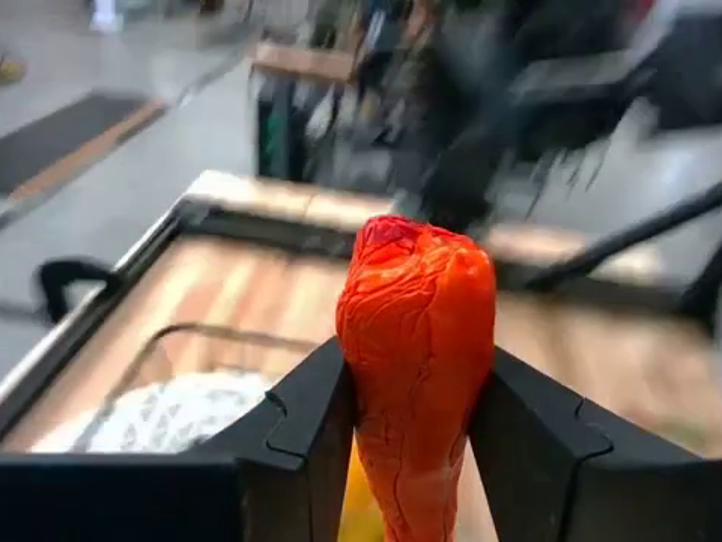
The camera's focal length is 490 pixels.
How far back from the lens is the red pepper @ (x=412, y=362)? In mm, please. about 83 millimeters
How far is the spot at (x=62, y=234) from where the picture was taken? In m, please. about 2.076 meters
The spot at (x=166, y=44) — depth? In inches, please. about 172.8 inches
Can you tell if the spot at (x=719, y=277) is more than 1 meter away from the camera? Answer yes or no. no
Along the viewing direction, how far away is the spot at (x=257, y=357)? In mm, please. about 515 millimeters
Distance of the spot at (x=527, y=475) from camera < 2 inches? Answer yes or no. no
